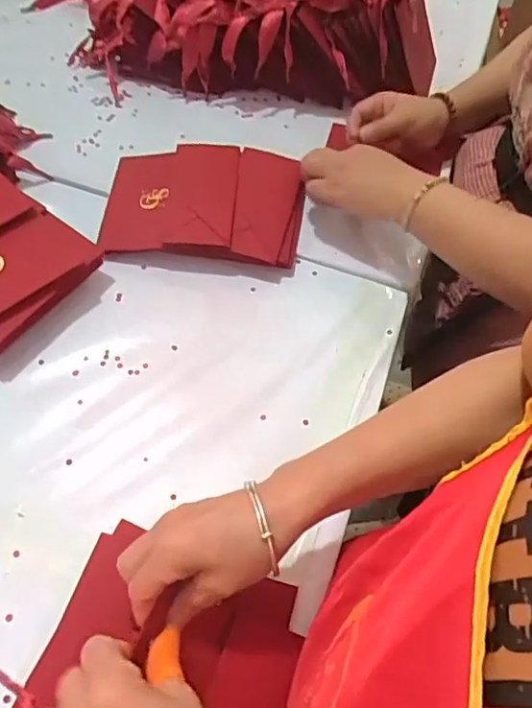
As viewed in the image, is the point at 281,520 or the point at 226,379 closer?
the point at 281,520

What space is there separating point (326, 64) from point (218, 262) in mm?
287

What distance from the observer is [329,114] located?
707 millimetres

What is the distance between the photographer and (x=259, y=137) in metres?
0.706

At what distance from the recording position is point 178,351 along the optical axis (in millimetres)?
525

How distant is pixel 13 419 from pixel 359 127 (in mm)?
460

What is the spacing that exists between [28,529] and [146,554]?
0.508ft

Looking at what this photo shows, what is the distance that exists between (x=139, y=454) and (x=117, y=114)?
43.9 centimetres

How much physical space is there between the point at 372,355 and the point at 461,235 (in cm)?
13.5

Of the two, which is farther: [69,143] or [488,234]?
[69,143]

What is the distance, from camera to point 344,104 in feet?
2.287

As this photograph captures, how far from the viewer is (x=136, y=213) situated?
23.08 inches

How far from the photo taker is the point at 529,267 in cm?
46.6

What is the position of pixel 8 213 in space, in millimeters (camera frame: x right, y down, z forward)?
(-243, -132, 525)

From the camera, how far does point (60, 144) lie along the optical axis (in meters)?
0.650

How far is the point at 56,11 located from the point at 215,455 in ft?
2.282

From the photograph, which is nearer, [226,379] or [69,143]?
[226,379]

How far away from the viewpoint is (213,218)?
1.827 ft

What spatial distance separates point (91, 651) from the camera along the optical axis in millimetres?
297

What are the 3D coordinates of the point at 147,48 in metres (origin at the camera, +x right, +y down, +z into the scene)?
(-0.148, -0.381, 0.694)

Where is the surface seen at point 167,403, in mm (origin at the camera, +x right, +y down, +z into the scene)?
(-87, 44, 494)

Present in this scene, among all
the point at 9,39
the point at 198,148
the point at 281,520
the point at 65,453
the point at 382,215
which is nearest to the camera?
the point at 281,520

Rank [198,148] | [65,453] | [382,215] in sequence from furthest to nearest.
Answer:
[198,148]
[382,215]
[65,453]
